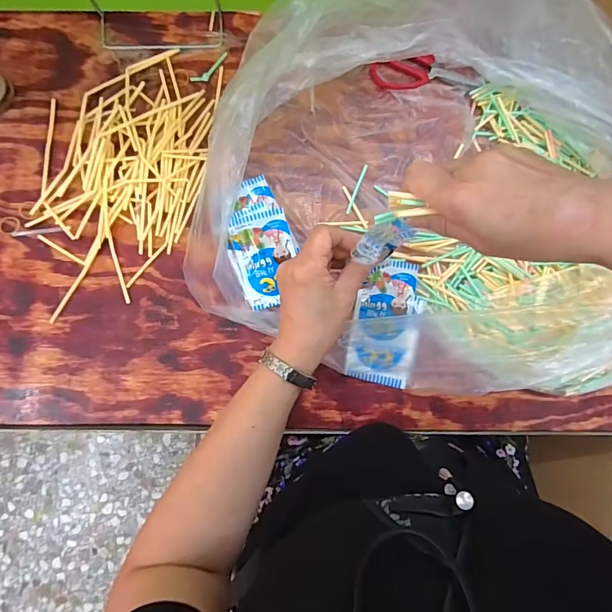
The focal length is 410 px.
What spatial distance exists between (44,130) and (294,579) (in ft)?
1.772

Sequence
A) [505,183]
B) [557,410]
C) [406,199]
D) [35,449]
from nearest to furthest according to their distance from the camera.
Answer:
[505,183] → [406,199] → [557,410] → [35,449]

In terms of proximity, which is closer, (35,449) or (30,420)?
(30,420)

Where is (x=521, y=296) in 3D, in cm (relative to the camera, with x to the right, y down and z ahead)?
(25.1, -1.1, 45.3)

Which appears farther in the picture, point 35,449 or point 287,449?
point 35,449

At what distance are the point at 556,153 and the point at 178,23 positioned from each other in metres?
0.514

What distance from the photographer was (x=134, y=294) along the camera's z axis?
48.6cm

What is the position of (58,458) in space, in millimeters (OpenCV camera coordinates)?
(-597, 371, 1079)

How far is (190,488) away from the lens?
0.329 metres

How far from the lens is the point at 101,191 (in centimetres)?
48.2

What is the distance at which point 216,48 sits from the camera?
515 mm

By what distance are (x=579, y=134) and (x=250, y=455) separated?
52.3 centimetres

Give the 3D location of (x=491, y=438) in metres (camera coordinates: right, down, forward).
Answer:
(0.234, 0.165, 0.500)

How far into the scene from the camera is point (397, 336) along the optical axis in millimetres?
459

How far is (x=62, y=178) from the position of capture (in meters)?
0.491

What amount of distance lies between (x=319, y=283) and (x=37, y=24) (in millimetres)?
512

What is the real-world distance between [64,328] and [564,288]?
0.579 m

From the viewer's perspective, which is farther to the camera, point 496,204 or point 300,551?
point 300,551

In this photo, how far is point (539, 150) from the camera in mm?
503

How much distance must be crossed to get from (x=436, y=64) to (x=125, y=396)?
0.561 metres

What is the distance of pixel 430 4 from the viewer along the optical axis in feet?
1.341

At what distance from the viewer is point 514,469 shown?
0.493 metres

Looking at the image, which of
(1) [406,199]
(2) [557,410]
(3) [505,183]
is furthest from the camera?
(2) [557,410]
